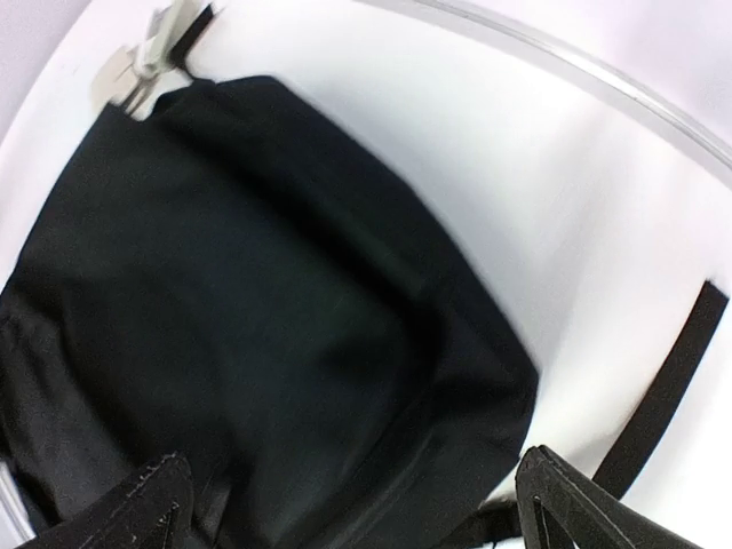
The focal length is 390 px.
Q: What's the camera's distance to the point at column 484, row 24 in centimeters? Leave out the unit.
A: 26.6
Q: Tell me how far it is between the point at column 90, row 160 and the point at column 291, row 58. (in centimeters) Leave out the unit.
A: 19.7
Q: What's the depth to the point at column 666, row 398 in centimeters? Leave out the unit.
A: 19.1
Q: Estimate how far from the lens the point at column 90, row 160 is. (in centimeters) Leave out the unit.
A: 18.6
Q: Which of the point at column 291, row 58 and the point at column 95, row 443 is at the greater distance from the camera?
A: point at column 291, row 58
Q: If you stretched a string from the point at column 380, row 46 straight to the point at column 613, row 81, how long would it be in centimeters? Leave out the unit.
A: 18.9
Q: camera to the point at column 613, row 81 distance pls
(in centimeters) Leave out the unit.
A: 23.3
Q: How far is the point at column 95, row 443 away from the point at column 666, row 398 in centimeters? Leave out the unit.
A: 33.8
